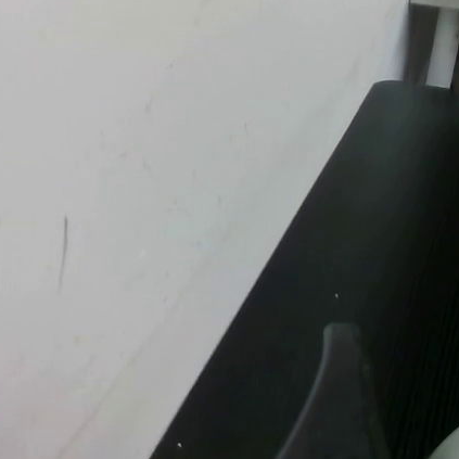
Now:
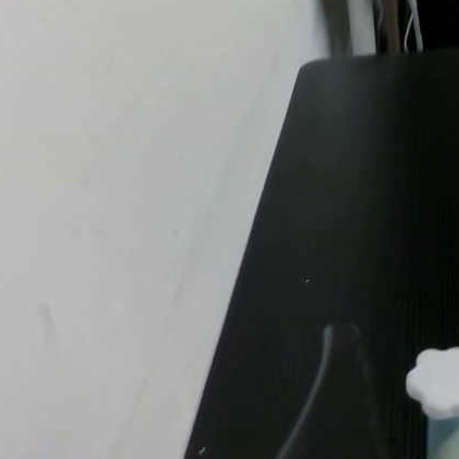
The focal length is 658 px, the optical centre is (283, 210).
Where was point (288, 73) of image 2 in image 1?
[362, 84]
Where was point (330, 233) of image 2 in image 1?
[369, 254]
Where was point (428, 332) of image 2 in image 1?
[455, 386]
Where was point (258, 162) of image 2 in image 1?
[312, 162]
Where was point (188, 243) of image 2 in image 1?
[225, 219]
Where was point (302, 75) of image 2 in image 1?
[374, 91]
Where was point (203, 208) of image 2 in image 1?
[249, 189]
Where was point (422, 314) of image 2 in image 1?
[452, 364]
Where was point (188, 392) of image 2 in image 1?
[183, 378]
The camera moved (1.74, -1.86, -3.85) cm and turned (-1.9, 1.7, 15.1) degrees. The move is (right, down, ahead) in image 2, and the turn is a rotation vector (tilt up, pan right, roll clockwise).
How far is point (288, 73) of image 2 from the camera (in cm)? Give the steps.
In image 1: (362, 84)
Lens distortion: small
With the camera's turn undone = (362, 84) rotated by (1.9, -1.7, -15.1) degrees = (304, 48)
Shift in y = 48 - 73 = -25 px
Pixels from centre = 48 - 210 = -162 px
Depth = (focal length · move down - pixels from centre · move ahead) / shift = (658 · (-1.86) - (-162) · (-3.85)) / (-25) = (-1223.88 - 623.7) / (-25) = -1847.58 / (-25) = 73.9 cm
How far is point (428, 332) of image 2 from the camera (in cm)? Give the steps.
In image 1: (455, 386)
Lens distortion: small
With the camera's turn undone = (455, 386) rotated by (1.9, -1.7, -15.1) degrees = (470, 314)
Shift in x = 470 - 428 = 42 px
Pixels from centre = 470 - 283 = 187 px
Depth = (focal length · move right - pixels from centre · move ahead) / shift = (658 · 1.74 - 187 · (-3.85)) / 42 = (1144.92 - (-719.95)) / 42 = 1864.87 / 42 = 44.4 cm
